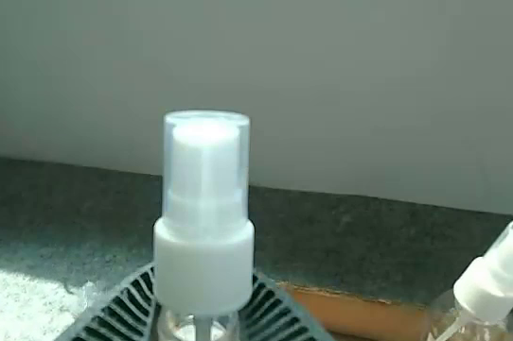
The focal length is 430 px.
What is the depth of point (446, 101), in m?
0.317
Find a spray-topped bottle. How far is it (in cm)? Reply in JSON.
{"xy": [204, 230], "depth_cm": 8.4}
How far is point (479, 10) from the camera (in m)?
0.271
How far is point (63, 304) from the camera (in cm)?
35.9
